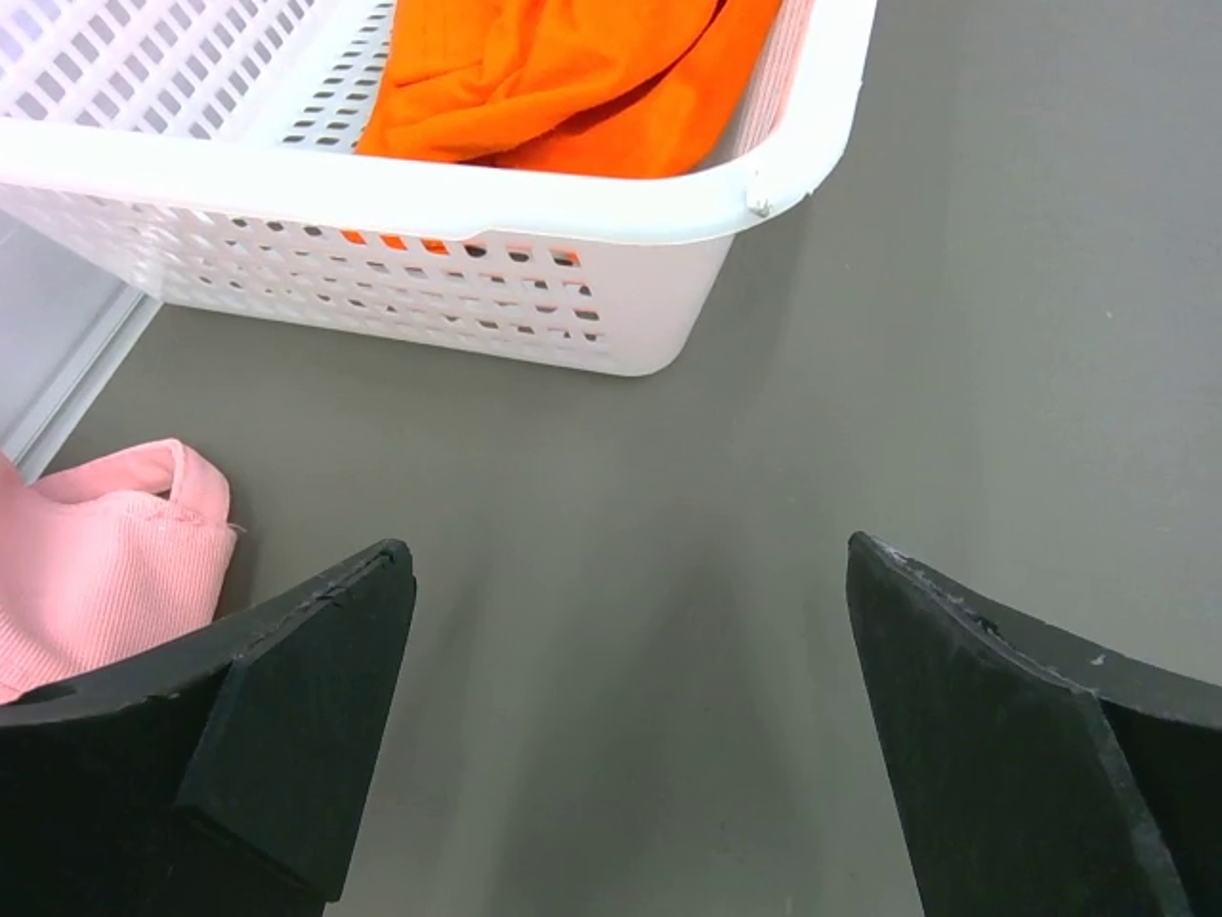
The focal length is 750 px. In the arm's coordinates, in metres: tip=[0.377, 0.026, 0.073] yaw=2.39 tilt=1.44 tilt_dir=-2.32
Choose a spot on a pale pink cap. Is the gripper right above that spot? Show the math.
Pale pink cap: at (96, 564)
Where the gripper would land: (637, 646)
Offset right in the image ≈ -0.128 m
Offset up in the image ≈ 0.009 m
Image right, in the arm's axes = (cos(yaw), sin(yaw)) = (cos(2.39), sin(2.39)) = (-0.731, 0.683)
Image up, in the arm's axes = (-sin(yaw), cos(yaw)) = (-0.683, -0.731)
Move = offset right × image right + offset up × image up = -0.128 × (-0.731, 0.683) + 0.009 × (-0.683, -0.731) = (0.087, -0.094) m
Target = tip + move = (0.377, 0.026) + (0.087, -0.094) = (0.464, -0.068) m
Length of the move = √(0.087² + (-0.094)²) = 0.128 m
Lined up (within 0.02 m)? 0.128 ≥ 0.02, so no
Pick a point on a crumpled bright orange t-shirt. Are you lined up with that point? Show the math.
Crumpled bright orange t-shirt: at (564, 77)
Where the gripper would land: (637, 646)
Offset right in the image ≈ -0.020 m
Offset up in the image ≈ 0.165 m
Image right, in the arm's axes = (cos(yaw), sin(yaw)) = (cos(2.39), sin(2.39)) = (-0.731, 0.683)
Image up, in the arm's axes = (-sin(yaw), cos(yaw)) = (-0.683, -0.731)
Move = offset right × image right + offset up × image up = -0.020 × (-0.731, 0.683) + 0.165 × (-0.683, -0.731) = (-0.098, -0.134) m
Target = tip + move = (0.377, 0.026) + (-0.098, -0.134) = (0.279, -0.108) m
Length of the move = √((-0.098)² + (-0.134)²) = 0.166 m
Lined up (within 0.02 m)? 0.166 ≥ 0.02, so no
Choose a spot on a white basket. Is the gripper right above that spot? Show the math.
White basket: at (573, 277)
Where the gripper would land: (637, 646)
Offset right in the image ≈ -0.011 m
Offset up in the image ≈ 0.061 m
Image right, in the arm's axes = (cos(yaw), sin(yaw)) = (cos(2.39), sin(2.39)) = (-0.731, 0.683)
Image up, in the arm's axes = (-sin(yaw), cos(yaw)) = (-0.683, -0.731)
Move = offset right × image right + offset up × image up = -0.011 × (-0.731, 0.683) + 0.061 × (-0.683, -0.731) = (-0.034, -0.052) m
Target = tip + move = (0.377, 0.026) + (-0.034, -0.052) = (0.343, -0.026) m
Length of the move = √((-0.034)² + (-0.052)²) = 0.062 m
Lined up (within 0.02 m)? 0.062 ≥ 0.02, so no
